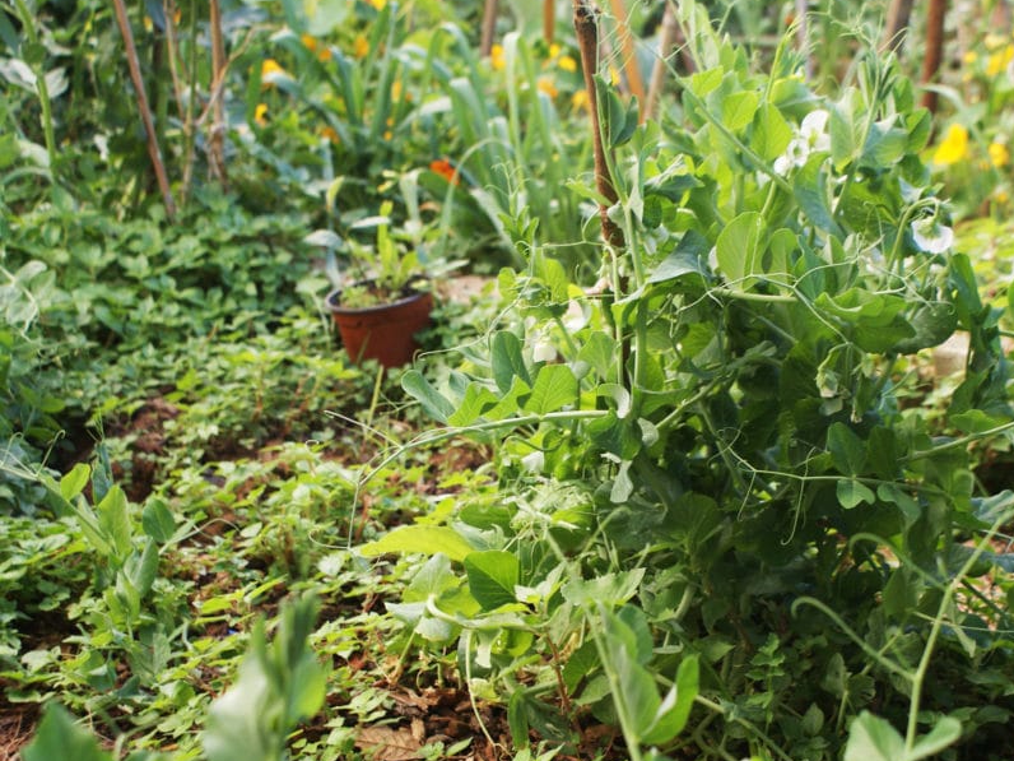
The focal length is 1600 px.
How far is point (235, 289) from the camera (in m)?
2.782
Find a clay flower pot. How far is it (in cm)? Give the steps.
Position in the image: (381, 328)
Opposite edges: (339, 330), (429, 321)
Size in the image = √((429 - 339)² + (330 - 321)²) = 90 px
True size ≈ 15.1 cm
Depth = focal length · true size / size in the image = 1600 · 15.1 / 90 = 268.4 cm
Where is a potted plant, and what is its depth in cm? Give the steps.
Position in the image: (378, 287)
Opposite edges: (386, 366), (400, 181)
Size in the image = √((400 - 386)² + (366 - 181)²) = 186 px
True size ≈ 31.7 cm
Depth = focal length · true size / size in the image = 1600 · 31.7 / 186 = 272.7 cm
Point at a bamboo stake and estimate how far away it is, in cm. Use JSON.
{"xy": [595, 119], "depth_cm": 179.9}
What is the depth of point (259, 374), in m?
2.482
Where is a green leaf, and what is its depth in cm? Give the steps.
Position in the image: (419, 543)
Opposite edges: (358, 548), (470, 544)
Size in the image = √((470 - 358)² + (548 - 544)²) = 112 px
True size ≈ 12.8 cm
Depth = focal length · true size / size in the image = 1600 · 12.8 / 112 = 182.9 cm
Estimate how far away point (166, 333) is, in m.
2.642
